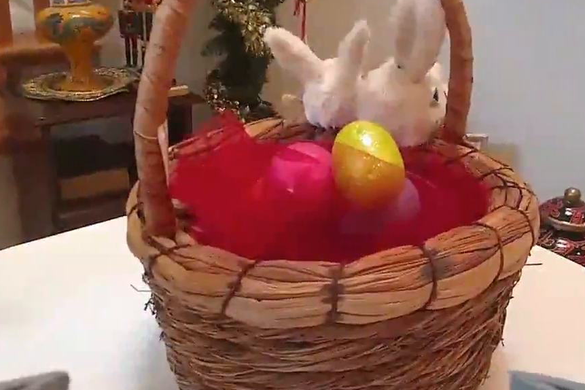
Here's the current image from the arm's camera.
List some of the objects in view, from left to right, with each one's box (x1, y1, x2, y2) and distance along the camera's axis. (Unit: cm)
1. white plush bunny: [264, 20, 370, 129]; 43.9 cm
2. pink plastic egg: [266, 143, 333, 206]; 32.6 cm
3. yellow plastic egg: [332, 120, 406, 210]; 30.9 cm

